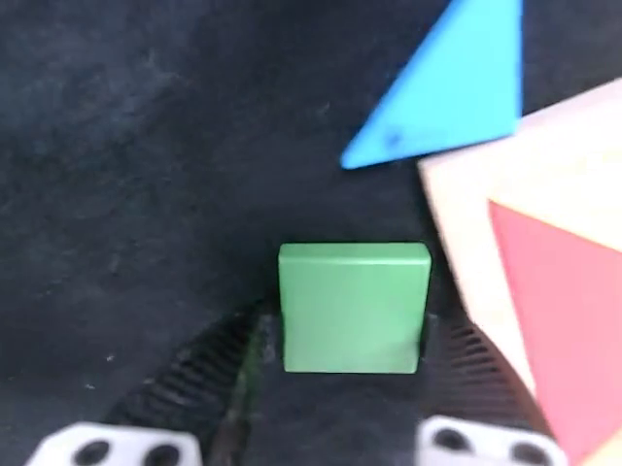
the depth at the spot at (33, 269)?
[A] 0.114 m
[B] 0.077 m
A
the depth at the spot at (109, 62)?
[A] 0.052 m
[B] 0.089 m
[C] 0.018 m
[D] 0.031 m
B
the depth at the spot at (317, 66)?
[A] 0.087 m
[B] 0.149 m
A
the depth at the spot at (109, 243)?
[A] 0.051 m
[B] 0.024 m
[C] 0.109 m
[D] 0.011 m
C
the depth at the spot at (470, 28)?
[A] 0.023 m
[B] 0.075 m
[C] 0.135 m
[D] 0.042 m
B
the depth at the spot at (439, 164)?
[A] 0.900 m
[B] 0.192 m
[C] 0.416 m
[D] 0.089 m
D
